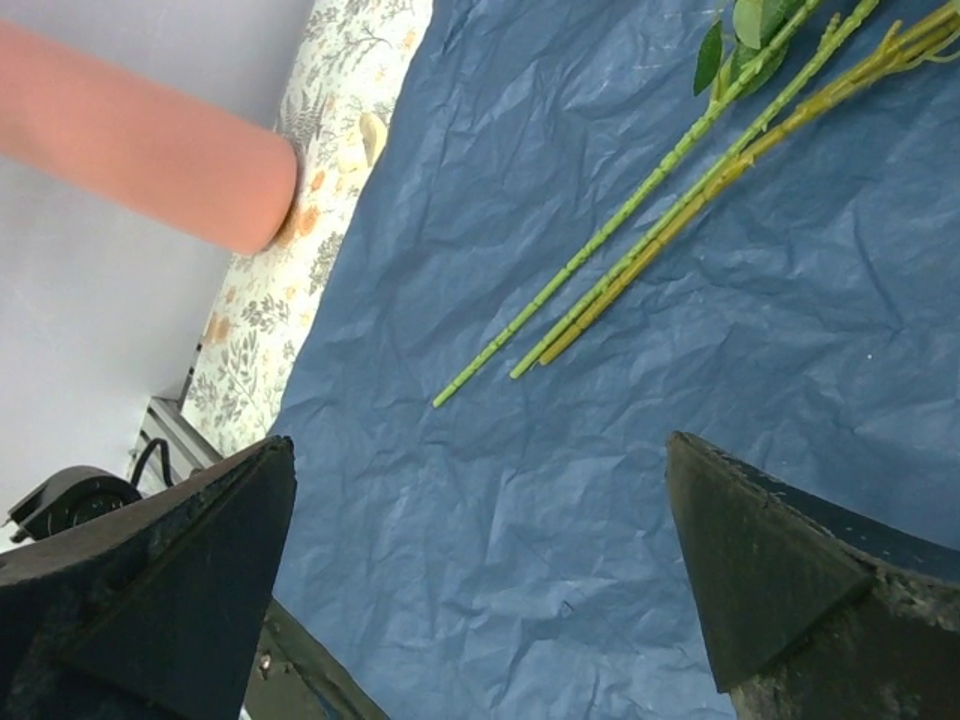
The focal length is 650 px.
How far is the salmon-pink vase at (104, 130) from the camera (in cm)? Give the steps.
Physical size: about 10.1 cm
Edge pixels: (82, 187), (128, 73)
Size in pixels = sqrt((128 - 82)^2 + (187 - 73)^2) = 123 px
Distance from the camera = focal length * physical size / size in pixels = 650 * 10.1 / 123 = 53.4 cm
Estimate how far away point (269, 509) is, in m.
0.13
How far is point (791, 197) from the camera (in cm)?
26.3
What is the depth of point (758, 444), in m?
0.25
